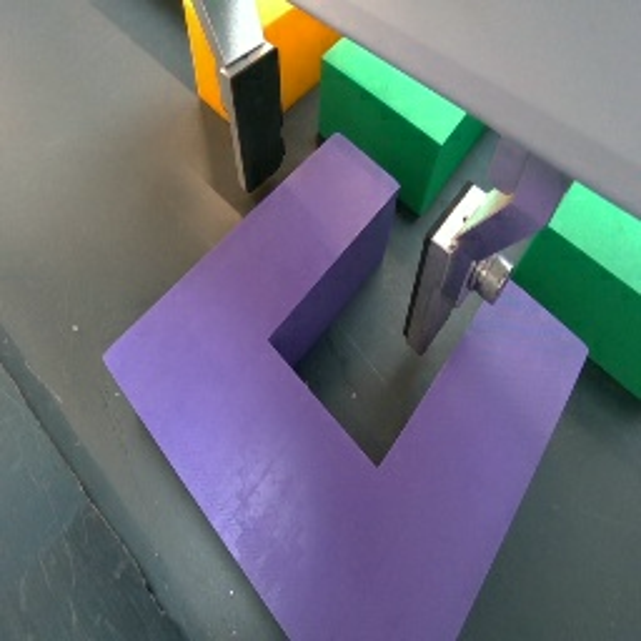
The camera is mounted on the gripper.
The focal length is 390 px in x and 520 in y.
Q: how much farther is the surface at [411, 216] compared to the surface at [23, 494]
Roughly is fine. Use a full sentence.
A: The additional distance from the camera to the surface at [411, 216], beyond the surface at [23, 494], is 7 centimeters.
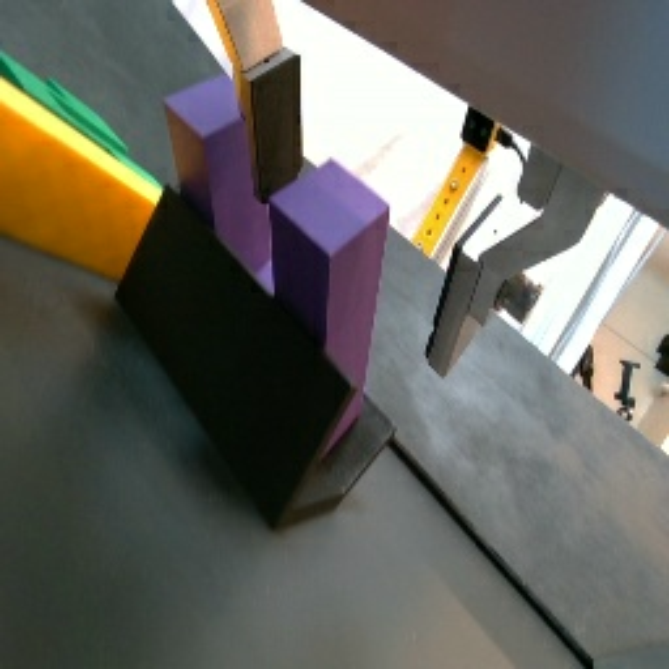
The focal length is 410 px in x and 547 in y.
Q: how much farther is the surface at [578, 388] compared to the surface at [610, 534]
Roughly is fine. Use a full sentence.
A: The additional distance from the camera to the surface at [578, 388], beyond the surface at [610, 534], is 8 centimeters.
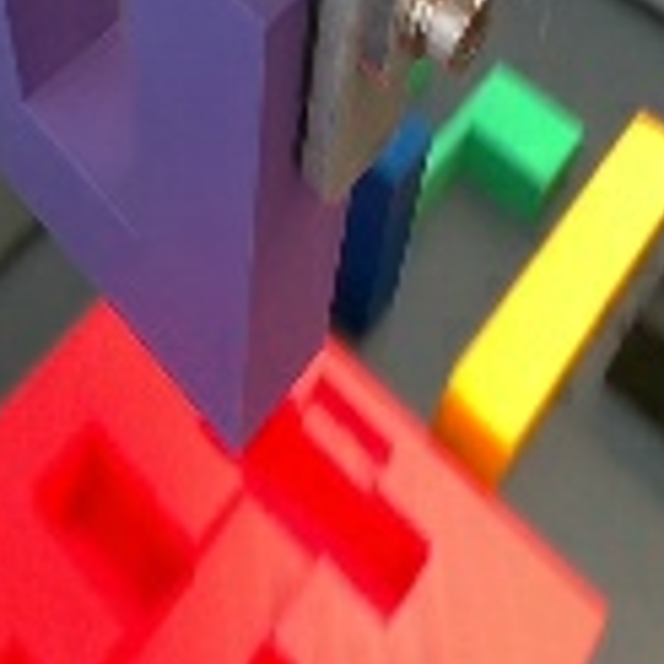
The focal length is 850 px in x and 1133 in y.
Q: how much farther is the surface at [391, 645] compared to the surface at [83, 202]
Roughly is fine. Use a full sentence.
A: The additional distance from the camera to the surface at [391, 645], beyond the surface at [83, 202], is 15 centimeters.
